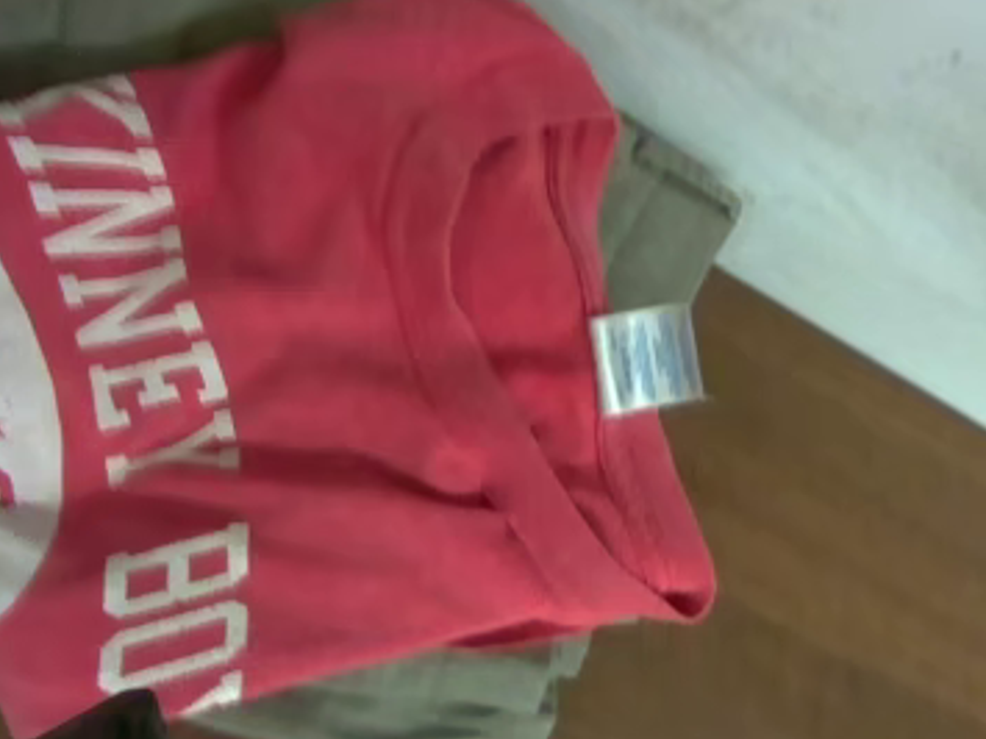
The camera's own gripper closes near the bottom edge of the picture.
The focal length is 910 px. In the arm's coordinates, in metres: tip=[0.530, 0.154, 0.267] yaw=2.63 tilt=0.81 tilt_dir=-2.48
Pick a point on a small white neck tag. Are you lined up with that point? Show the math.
Small white neck tag: pixel (648, 359)
Spot straight below the gripper: (348, 686)
Error right in the picture ≈ 0.084 m
Error up in the picture ≈ 0.109 m
Picture right, in the arm's axes = (cos(yaw), sin(yaw)) = (cos(2.63), sin(2.63)) = (-0.872, 0.490)
Picture up, in the arm's axes = (-sin(yaw), cos(yaw)) = (-0.490, -0.872)
Move = error right × picture right + error up × picture up = 0.084 × (-0.872, 0.490) + 0.109 × (-0.490, -0.872) = (-0.127, -0.054) m
Target = tip + move = (0.530, 0.154) + (-0.127, -0.054) = (0.403, 0.100) m
Distance to move = √((-0.127)² + (-0.054)²) = 0.138 m
Lined up (within 0.02 m)? 0.138 ≥ 0.02, so no
